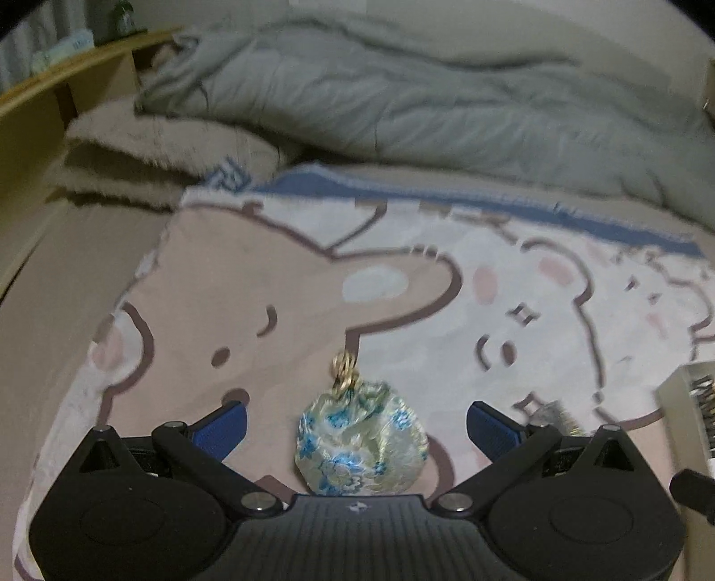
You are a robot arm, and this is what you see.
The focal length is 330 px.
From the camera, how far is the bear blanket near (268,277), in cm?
around 34.4 cm
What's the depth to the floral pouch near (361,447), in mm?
around 212 mm
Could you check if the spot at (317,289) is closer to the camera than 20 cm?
nope
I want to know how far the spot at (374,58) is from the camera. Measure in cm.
around 52.0 cm
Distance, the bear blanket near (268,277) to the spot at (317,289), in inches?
around 2.2 in
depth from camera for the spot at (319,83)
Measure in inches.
around 16.7 in
